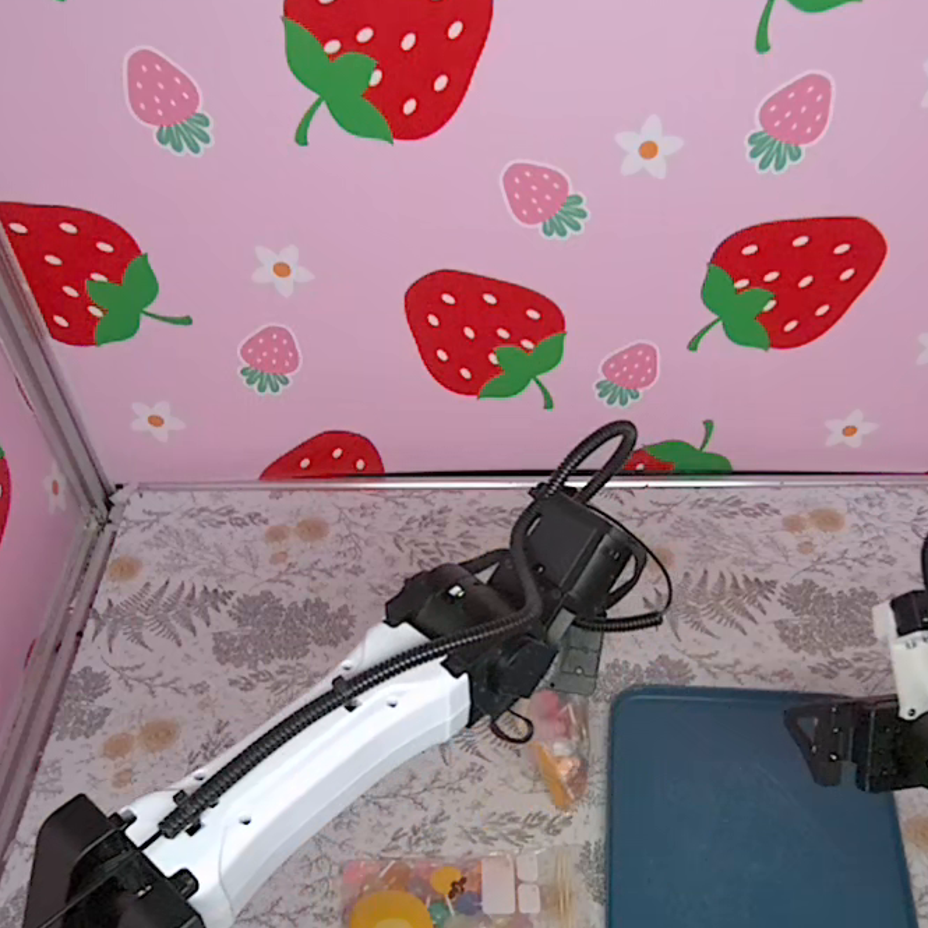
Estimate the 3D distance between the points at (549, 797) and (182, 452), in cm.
62.2
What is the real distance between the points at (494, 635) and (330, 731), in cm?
9.9
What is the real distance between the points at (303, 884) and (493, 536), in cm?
45.6
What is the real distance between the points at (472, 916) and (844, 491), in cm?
69.6
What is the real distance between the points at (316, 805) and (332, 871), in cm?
46.8
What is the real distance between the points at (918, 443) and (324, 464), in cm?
73.9
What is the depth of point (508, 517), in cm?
121.9
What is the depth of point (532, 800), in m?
0.980
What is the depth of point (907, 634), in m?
0.747
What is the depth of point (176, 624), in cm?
111.7
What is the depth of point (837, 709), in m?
0.746
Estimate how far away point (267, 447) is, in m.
1.243
